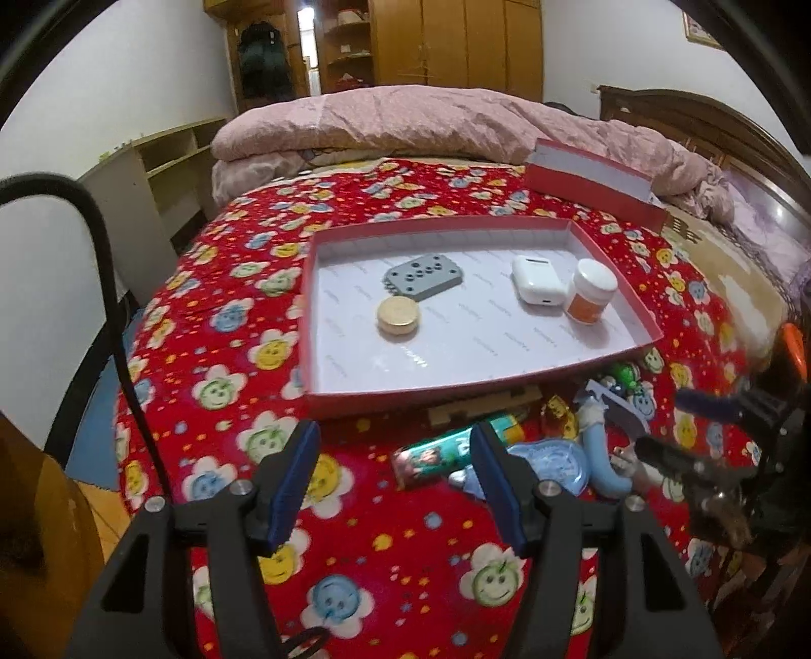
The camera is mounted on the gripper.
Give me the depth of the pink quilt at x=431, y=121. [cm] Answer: 62.8 cm
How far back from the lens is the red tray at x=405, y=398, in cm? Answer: 17.3 cm
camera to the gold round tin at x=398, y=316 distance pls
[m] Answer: 0.223 m
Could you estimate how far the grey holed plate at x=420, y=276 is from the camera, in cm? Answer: 25.7 cm
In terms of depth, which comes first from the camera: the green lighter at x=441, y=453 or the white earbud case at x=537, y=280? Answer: the green lighter
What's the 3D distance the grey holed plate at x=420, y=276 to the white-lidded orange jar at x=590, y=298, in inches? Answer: 5.7 in
